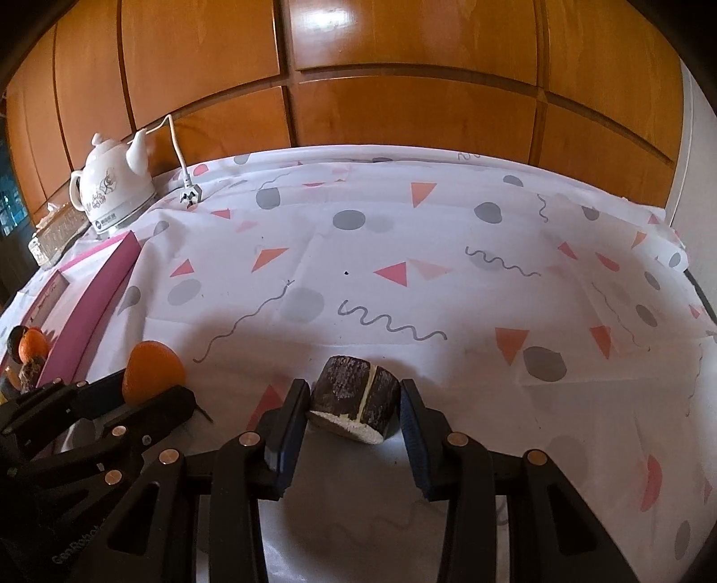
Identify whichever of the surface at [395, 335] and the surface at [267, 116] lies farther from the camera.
the surface at [267, 116]

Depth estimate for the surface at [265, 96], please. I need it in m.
0.323 m

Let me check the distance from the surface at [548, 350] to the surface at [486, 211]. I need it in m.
0.163 m

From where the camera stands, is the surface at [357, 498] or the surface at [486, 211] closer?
the surface at [357, 498]

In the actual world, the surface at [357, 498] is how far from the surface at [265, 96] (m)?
0.497 m

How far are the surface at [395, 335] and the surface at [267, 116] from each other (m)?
0.415 m

